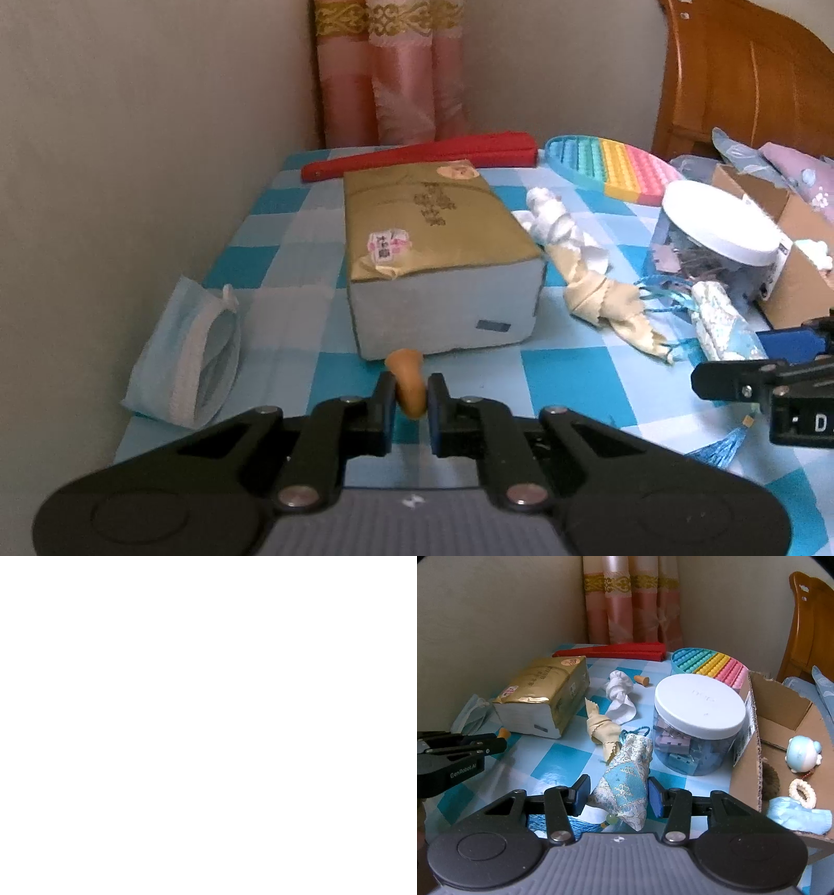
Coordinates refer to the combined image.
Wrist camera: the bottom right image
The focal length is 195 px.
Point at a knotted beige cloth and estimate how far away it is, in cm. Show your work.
Position in the image: (602, 728)
Edges: (589, 736), (613, 721)
Span in the image = sqrt((613 - 589)^2 + (736 - 721)^2) = 28 px
Real span ≈ 3.2 cm
Depth = focal length * real span / span in the image = 195 * 3.2 / 28 = 22.3 cm
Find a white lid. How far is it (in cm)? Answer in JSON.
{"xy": [698, 723], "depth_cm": 15.2}
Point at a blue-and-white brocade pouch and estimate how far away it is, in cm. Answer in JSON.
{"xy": [625, 781], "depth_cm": 13.8}
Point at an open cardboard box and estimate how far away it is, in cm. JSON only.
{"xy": [781, 744], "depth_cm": 20.7}
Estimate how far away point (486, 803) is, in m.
0.170
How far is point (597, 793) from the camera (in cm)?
13.6
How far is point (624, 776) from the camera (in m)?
0.140
